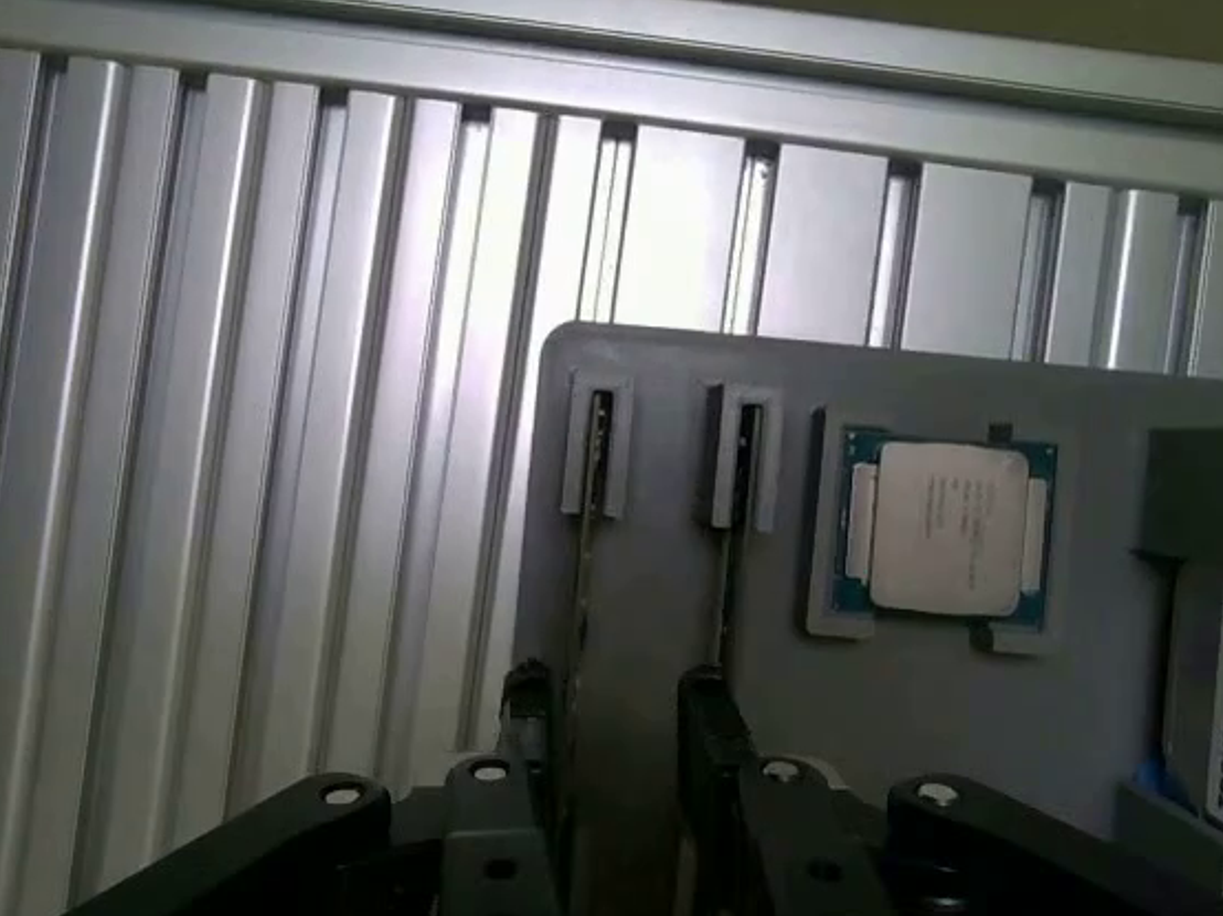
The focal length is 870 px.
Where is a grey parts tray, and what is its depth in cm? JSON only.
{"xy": [1043, 714], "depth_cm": 22.6}
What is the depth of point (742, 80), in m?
0.244
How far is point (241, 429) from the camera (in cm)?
24.0
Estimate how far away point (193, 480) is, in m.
0.240
